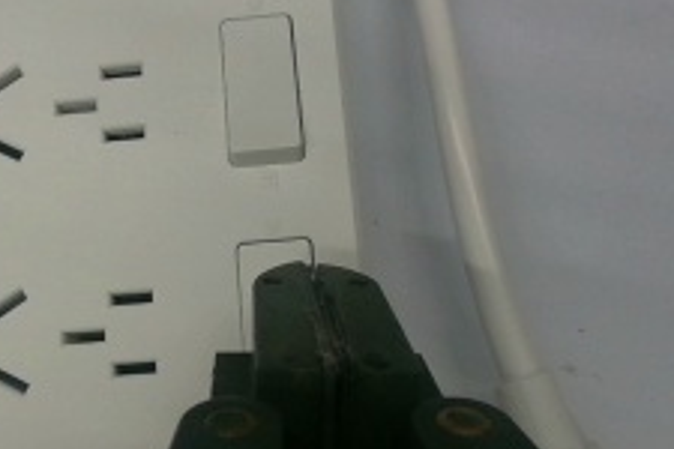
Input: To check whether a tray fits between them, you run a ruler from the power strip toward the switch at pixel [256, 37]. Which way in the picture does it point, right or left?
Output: right
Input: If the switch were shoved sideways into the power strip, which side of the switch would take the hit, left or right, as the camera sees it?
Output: left
